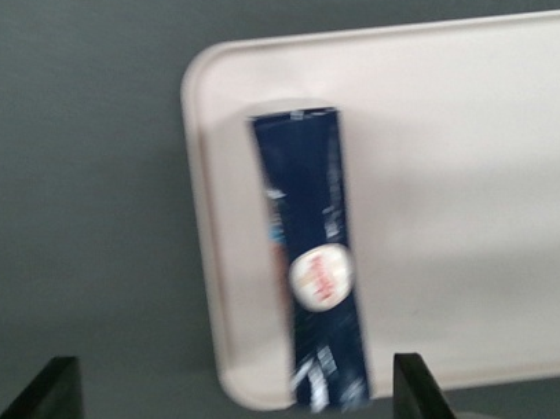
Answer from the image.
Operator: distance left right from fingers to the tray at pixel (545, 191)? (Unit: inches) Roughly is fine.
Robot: 8 inches right
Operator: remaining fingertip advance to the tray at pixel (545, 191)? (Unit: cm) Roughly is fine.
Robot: 20 centimetres
